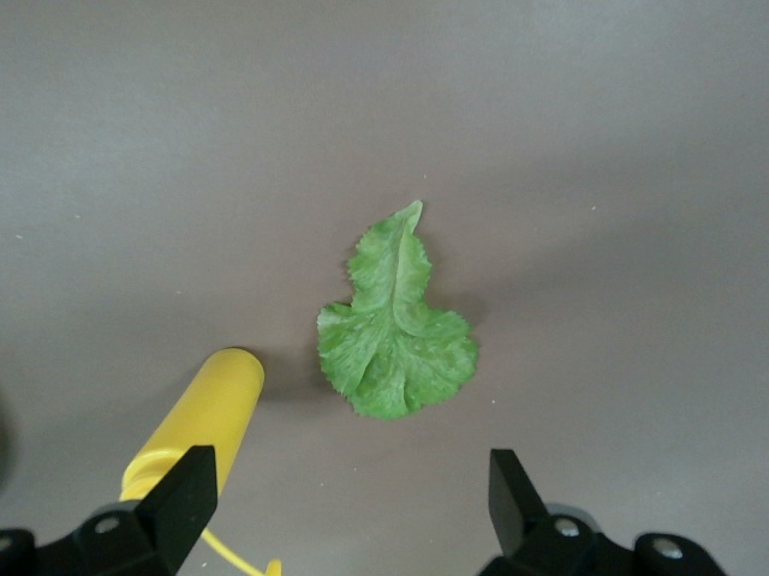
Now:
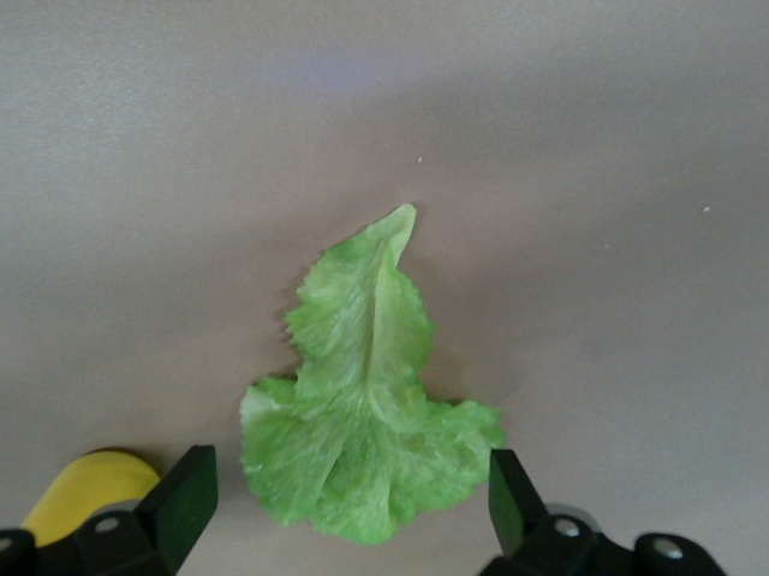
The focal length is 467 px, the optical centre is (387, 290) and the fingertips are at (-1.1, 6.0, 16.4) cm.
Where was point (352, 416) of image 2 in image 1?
[382, 329]
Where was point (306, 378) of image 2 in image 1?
[358, 301]
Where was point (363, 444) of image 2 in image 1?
[389, 349]
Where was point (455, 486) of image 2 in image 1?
[447, 383]
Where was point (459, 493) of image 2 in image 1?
[449, 390]
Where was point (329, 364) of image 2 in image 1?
[371, 293]
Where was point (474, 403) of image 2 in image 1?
[457, 316]
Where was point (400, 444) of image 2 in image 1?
[412, 351]
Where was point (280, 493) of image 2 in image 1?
[339, 370]
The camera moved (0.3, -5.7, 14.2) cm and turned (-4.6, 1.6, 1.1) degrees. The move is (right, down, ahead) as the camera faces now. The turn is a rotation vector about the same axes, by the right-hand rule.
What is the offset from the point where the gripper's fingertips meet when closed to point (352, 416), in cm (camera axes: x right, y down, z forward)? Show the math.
Same point in image 1: (382, 329)
Lens distortion: small
Without the rotation = (382, 329) rotated by (4.6, -1.6, -1.1) degrees = (369, 292)
Shift in y = 292 - 416 = -124 px
Pixels from centre = 292 - 290 = 2 px
Depth = (focal length * move down - pixels from centre * move ahead) / shift = (467 * (-5.7) - 2 * 14.2) / (-124) = (-2661.9 - 28.4) / (-124) = -2690.3 / (-124) = 21.7 cm
Right of the camera = (x - centre x) * depth / focal length = (352 - 387) * 21.7 / 467 = -1.6 cm
Down from the camera = (y - centre y) * depth / focal length = (416 - 290) * 21.7 / 467 = 5.9 cm
From the fingertips = (right, down, depth) - fingertips = (-1.6, 5.9, 21.7) - (-1.1, 6.0, 16.4) = (-0.5, -0.1, 5.3) cm
Between the fingers? no
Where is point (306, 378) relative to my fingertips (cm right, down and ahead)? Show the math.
Same point in image 1: (358, 301)
Lens distortion: small
Without the rotation = (358, 301) rotated by (4.6, -1.6, -1.1) degrees = (345, 264)
Shift in y = 264 - 378 = -114 px
Pixels from centre = 264 - 290 = -26 px
Depth = (focal length * move down - pixels from centre * move ahead) / shift = (467 * (-5.7) - (-26) * 14.2) / (-114) = (-2661.9 - (-369.2)) / (-114) = -2292.7 / (-114) = 20.1 cm
Right of the camera = (x - centre x) * depth / focal length = (306 - 387) * 20.1 / 467 = -3.5 cm
Down from the camera = (y - centre y) * depth / focal length = (378 - 290) * 20.1 / 467 = 3.8 cm
From the fingertips = (right, down, depth) - fingertips = (-3.5, 3.8, 20.1) - (-1.1, 6.0, 16.4) = (-2.4, -2.2, 3.7) cm
Between the fingers? no
